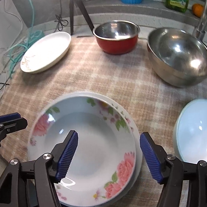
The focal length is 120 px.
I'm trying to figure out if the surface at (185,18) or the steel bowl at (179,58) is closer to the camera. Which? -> The steel bowl at (179,58)
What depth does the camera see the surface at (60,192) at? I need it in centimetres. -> 14.1cm
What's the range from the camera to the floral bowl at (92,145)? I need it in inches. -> 7.4in
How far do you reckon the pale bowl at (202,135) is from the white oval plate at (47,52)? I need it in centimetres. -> 45.4cm
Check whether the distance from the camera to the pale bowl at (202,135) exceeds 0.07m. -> Yes
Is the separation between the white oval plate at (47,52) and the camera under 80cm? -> Yes
